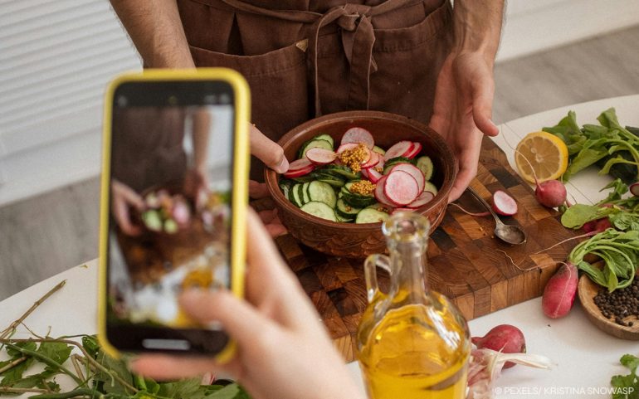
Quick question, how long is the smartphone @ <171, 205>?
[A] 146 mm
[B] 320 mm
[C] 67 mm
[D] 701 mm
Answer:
[A] 146 mm
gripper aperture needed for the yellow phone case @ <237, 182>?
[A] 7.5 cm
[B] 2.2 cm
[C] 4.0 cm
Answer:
[A] 7.5 cm
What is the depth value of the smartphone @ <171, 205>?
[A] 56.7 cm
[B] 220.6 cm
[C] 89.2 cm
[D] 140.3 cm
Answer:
[A] 56.7 cm
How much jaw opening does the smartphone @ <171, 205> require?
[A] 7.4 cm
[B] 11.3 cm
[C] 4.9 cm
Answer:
[A] 7.4 cm
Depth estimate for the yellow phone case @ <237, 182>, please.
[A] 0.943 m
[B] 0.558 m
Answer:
[B] 0.558 m
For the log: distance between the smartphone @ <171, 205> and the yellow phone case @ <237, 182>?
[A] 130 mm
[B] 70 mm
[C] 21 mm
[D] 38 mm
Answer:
[D] 38 mm
